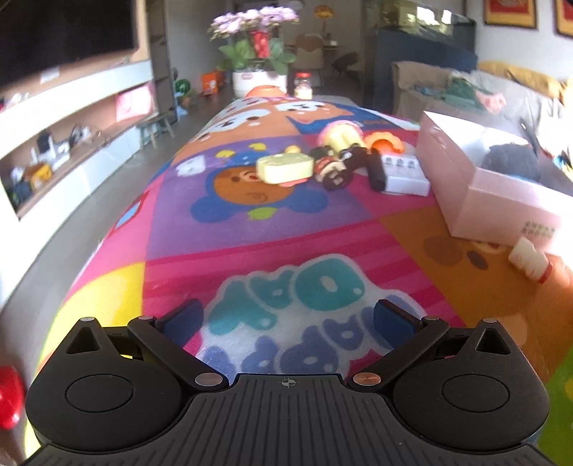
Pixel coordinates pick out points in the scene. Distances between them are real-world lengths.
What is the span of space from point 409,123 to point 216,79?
4.011 metres

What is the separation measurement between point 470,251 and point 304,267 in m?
0.145

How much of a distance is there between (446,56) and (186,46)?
9.699ft

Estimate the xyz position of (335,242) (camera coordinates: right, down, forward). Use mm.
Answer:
(37, 4, 204)

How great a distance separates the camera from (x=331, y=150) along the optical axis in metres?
0.279

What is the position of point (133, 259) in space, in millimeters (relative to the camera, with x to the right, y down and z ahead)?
(-118, 18, 181)

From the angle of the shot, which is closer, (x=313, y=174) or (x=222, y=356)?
(x=222, y=356)

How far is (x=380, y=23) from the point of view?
1700 millimetres

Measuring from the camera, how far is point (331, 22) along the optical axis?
3.591 m

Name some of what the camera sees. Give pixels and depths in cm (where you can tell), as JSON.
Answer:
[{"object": "yellow case", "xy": [284, 169], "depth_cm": 25.2}, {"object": "mat", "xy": [250, 222], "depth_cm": 22.0}, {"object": "white block", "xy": [404, 176], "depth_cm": 25.7}, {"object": "bottle", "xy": [528, 260]}, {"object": "jar", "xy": [303, 86], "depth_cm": 111.1}, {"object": "flower pot", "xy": [258, 81]}]

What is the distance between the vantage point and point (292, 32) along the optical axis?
4037mm

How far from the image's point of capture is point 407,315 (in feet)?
0.345

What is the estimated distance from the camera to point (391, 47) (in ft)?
5.210

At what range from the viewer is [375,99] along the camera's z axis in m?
1.906

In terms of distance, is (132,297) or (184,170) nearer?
(132,297)

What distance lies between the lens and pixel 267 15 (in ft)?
2.798

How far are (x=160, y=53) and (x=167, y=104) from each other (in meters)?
0.570
